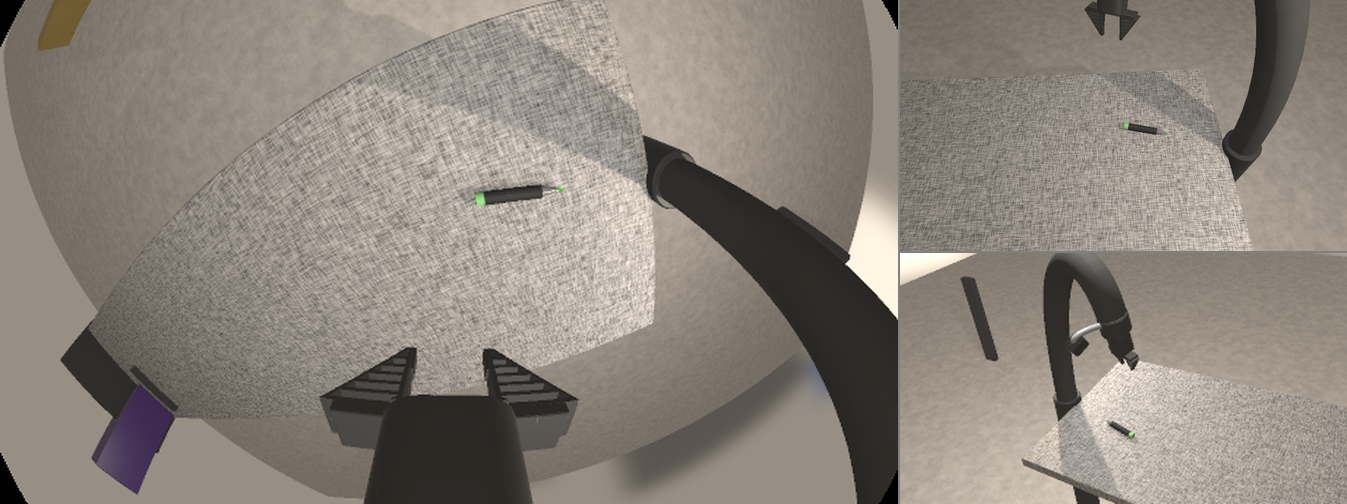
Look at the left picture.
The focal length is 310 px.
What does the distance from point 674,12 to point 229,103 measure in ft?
6.857

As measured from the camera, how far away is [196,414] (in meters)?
0.801

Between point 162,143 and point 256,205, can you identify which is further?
point 162,143

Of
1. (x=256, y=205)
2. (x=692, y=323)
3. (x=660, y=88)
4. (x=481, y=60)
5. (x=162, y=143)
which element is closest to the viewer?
(x=481, y=60)

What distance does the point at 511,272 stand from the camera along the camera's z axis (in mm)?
445

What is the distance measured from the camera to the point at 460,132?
344mm

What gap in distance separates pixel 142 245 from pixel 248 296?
207.8 cm

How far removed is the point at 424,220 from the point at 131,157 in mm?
2148

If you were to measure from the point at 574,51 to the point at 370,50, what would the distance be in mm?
1010

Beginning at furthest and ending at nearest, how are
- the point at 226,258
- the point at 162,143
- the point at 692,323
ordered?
the point at 692,323
the point at 162,143
the point at 226,258

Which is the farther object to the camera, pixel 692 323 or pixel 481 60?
pixel 692 323

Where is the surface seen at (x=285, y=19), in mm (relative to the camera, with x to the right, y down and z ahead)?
(-681, -961, 898)

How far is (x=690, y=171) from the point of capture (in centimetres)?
29.2

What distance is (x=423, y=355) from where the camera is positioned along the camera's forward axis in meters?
0.539

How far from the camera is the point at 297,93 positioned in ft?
3.516

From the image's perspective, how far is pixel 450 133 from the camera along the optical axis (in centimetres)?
34.4

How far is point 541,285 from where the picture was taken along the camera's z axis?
458 mm

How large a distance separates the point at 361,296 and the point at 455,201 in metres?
0.213

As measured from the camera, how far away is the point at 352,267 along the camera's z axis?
0.441 m

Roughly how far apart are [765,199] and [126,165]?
420.2 cm

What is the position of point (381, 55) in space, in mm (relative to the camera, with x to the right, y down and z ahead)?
(-262, -767, 1014)

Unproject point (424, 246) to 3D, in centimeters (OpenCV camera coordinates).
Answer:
(-3.3, -0.8, 42.2)
